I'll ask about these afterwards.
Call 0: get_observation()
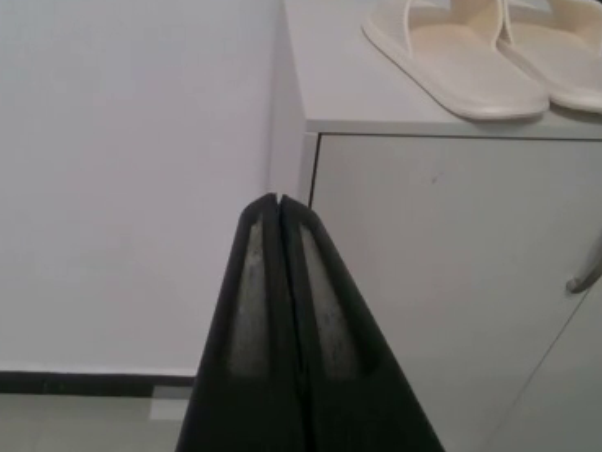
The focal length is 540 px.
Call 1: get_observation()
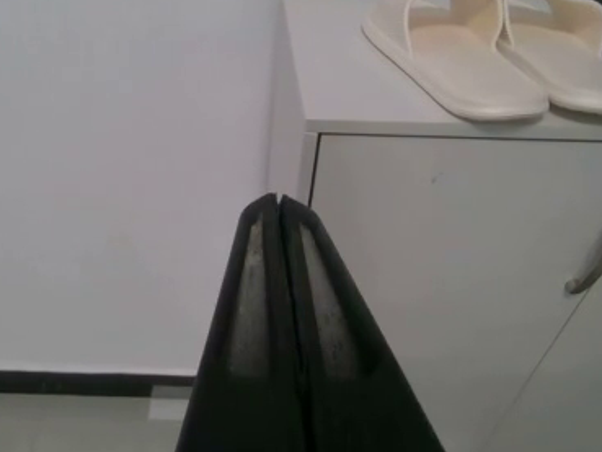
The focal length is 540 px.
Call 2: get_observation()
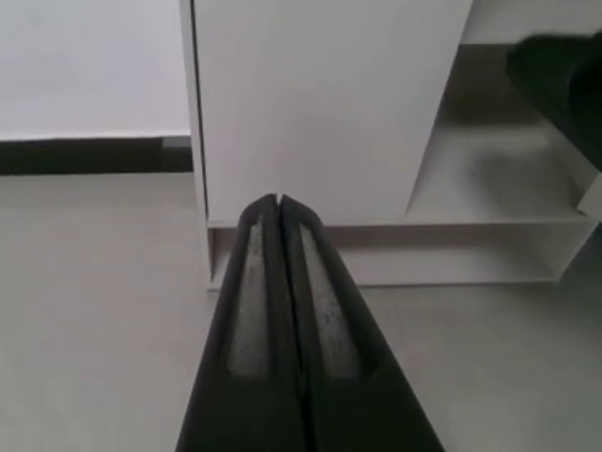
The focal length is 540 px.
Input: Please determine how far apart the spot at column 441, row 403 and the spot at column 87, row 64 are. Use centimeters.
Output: approx. 57.1cm
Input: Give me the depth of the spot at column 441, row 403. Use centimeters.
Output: approx. 58.3cm
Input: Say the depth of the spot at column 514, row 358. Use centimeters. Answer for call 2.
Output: approx. 63.2cm
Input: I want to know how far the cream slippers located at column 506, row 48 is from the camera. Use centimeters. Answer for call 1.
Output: approx. 36.1cm
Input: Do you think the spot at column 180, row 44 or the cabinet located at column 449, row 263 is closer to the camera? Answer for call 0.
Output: the cabinet located at column 449, row 263
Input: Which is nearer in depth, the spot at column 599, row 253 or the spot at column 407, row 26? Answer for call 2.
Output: the spot at column 407, row 26
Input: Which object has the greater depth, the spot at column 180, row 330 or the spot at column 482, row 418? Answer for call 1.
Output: the spot at column 180, row 330
